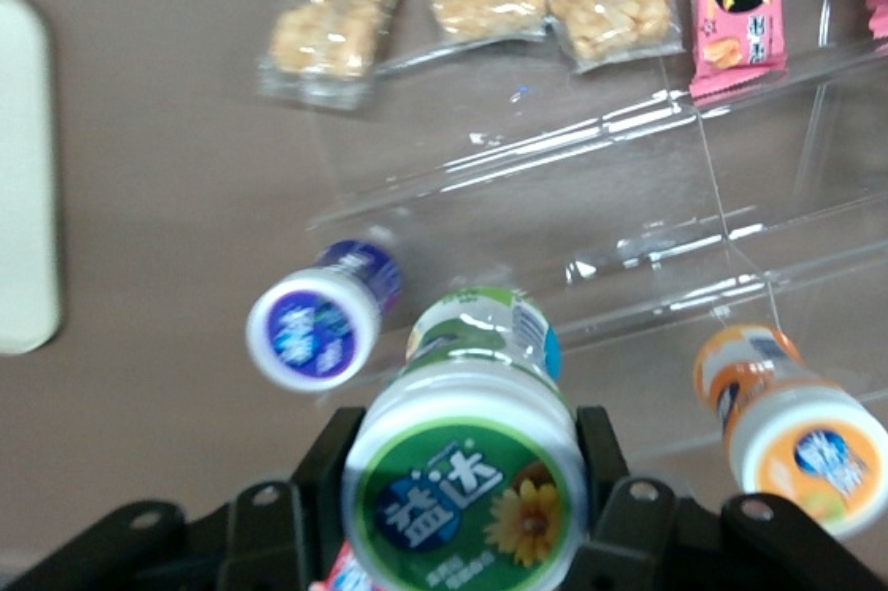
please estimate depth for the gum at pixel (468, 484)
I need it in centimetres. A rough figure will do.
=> Looks like 13 centimetres.
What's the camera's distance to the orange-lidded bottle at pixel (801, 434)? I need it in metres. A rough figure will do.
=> It's about 0.22 metres away.
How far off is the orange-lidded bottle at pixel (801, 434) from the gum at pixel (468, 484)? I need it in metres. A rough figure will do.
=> Approximately 0.14 metres.
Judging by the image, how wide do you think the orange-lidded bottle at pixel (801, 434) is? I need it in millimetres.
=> It's about 52 millimetres across.
